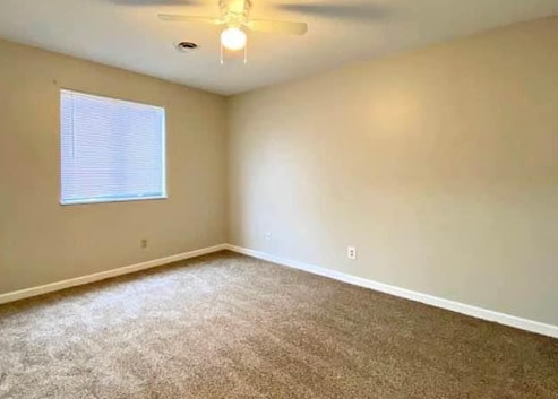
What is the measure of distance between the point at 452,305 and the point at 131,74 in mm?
3997

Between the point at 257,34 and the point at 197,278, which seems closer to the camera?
the point at 257,34

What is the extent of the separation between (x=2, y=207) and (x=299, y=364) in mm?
2820

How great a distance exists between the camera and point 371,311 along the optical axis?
3.06 meters

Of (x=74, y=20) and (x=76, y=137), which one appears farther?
(x=76, y=137)

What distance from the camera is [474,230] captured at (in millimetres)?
3023

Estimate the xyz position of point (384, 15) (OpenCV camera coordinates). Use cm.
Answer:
(76, -135, 250)

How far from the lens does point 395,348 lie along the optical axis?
244cm

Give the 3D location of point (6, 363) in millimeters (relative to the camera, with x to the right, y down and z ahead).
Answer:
(-1687, 1012, 2054)

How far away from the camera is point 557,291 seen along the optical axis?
8.85ft

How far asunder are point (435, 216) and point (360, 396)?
185 centimetres

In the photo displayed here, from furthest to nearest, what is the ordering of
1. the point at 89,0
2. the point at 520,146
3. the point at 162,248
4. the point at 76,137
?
the point at 162,248 → the point at 76,137 → the point at 520,146 → the point at 89,0

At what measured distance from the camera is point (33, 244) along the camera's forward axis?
3098mm

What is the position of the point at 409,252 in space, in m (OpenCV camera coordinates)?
(1.22, 0.50, 3.39)

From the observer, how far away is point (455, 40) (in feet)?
9.76

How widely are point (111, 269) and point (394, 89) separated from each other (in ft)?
11.5

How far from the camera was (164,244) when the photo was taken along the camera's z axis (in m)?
4.28

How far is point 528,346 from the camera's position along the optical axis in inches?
100

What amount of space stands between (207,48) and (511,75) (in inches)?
97.9

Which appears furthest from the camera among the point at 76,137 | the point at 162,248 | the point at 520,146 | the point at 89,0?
the point at 162,248

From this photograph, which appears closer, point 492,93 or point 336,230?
point 492,93

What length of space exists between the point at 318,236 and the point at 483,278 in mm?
1630

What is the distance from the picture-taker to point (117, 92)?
3.64 metres
